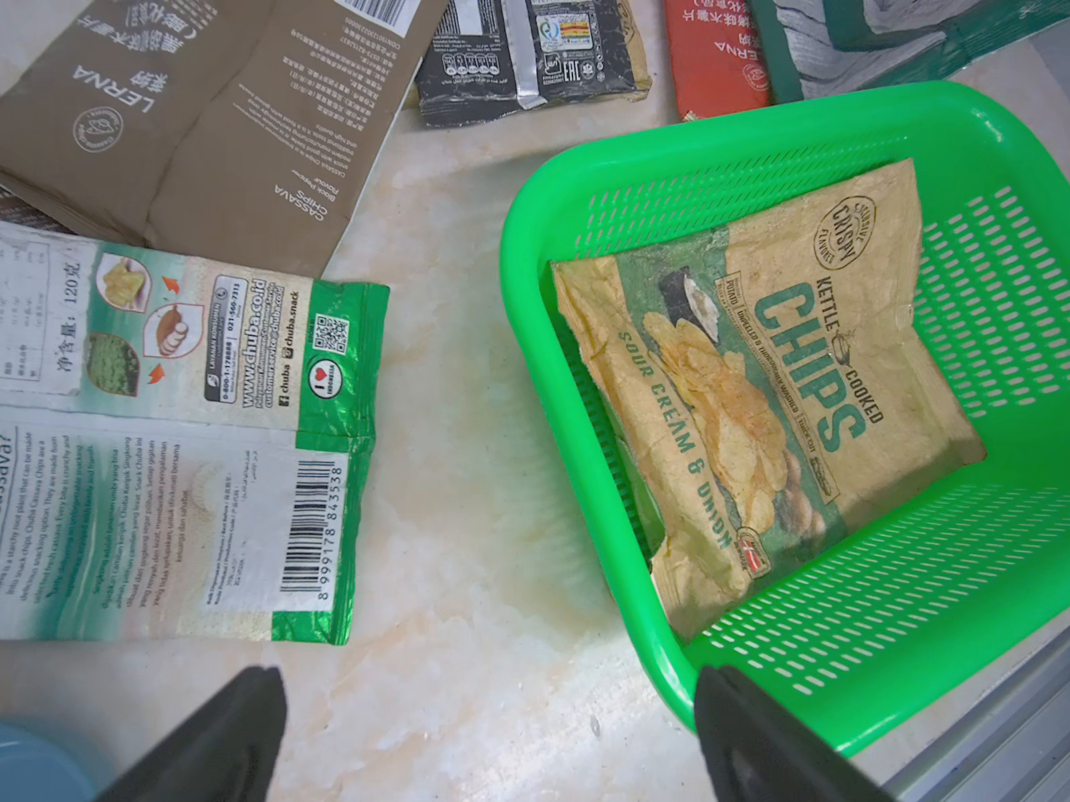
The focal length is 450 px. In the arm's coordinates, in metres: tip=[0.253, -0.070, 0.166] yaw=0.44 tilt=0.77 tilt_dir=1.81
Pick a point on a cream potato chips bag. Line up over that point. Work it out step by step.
Cream potato chips bag: at (788, 416)
Where the gripper would land: (420, 603)
Error right in the image ≈ 0.224 m
Error up in the image ≈ 0.100 m
Image right, in the arm's axes = (cos(yaw), sin(yaw)) = (cos(0.44), sin(0.44)) = (0.905, 0.426)
Image up, in the arm's axes = (-sin(yaw), cos(yaw)) = (-0.426, 0.905)
Move = error right * image right + error up * image up = 0.224 * (0.905, 0.426) + 0.100 * (-0.426, 0.905) = (0.160, 0.186) m
Target = tip + move = (0.253, -0.070) + (0.160, 0.186) = (0.413, 0.116) m
Length of the move = sqrt(0.160^2 + 0.186^2) = 0.245 m
Lined up already (within 0.02 m)? 0.245 >= 0.02, so no
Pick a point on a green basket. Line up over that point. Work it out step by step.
Green basket: at (864, 636)
Where the gripper would land: (420, 603)
Error right in the image ≈ 0.203 m
Error up in the image ≈ -0.013 m
Image right, in the arm's axes = (cos(yaw), sin(yaw)) = (cos(0.44), sin(0.44)) = (0.905, 0.426)
Image up, in the arm's axes = (-sin(yaw), cos(yaw)) = (-0.426, 0.905)
Move = error right * image right + error up * image up = 0.203 * (0.905, 0.426) + (-0.013) * (-0.426, 0.905) = (0.189, 0.075) m
Target = tip + move = (0.253, -0.070) + (0.189, 0.075) = (0.442, 0.005) m
Length of the move = sqrt(0.189^2 + 0.075^2) = 0.203 m
Lined up already (within 0.02 m)? 0.203 >= 0.02, so no
